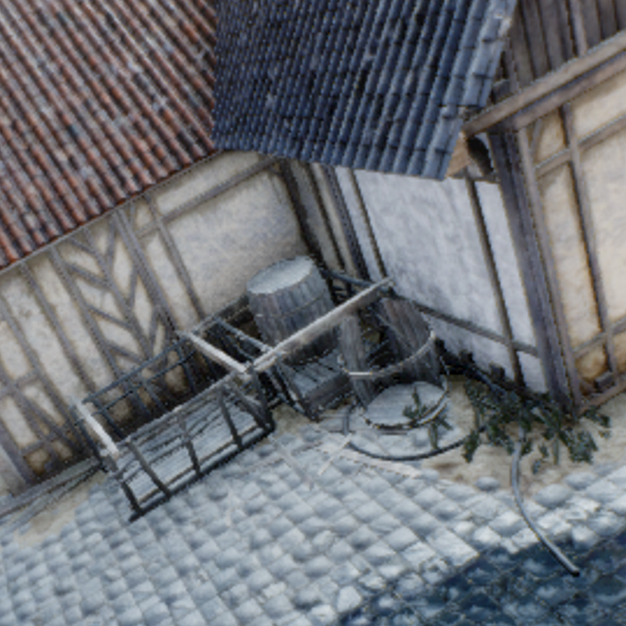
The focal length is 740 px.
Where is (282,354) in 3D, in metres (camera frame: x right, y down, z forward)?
(-0.39, 0.48, 8.35)

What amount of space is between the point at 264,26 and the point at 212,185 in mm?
1938

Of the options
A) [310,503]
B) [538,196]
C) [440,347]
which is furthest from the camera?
[440,347]

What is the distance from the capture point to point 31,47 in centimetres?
973

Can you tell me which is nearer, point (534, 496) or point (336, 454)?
point (534, 496)

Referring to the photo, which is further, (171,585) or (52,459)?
(52,459)

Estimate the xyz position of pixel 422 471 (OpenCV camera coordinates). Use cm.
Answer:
(100, 158, 764)

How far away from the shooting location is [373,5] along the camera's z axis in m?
6.96

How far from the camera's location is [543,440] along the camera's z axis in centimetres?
755

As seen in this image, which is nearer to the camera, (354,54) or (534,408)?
(354,54)

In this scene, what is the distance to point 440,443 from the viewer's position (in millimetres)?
7934

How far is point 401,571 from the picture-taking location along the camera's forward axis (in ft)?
21.6

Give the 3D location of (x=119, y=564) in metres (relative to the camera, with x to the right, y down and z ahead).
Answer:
(-2.09, 2.73, 7.66)

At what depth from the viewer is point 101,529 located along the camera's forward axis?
27.2 feet

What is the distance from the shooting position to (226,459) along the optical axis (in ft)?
28.5

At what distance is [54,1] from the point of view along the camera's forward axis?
10.1 meters

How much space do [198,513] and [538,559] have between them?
3.46m

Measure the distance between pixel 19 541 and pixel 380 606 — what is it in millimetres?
4732

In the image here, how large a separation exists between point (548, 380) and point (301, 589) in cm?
308

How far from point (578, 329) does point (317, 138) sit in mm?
2916

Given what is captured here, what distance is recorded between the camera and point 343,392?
8998 millimetres

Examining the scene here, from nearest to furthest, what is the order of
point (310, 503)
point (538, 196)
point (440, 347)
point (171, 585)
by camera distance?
1. point (538, 196)
2. point (171, 585)
3. point (310, 503)
4. point (440, 347)

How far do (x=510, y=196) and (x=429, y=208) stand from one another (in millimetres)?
1264
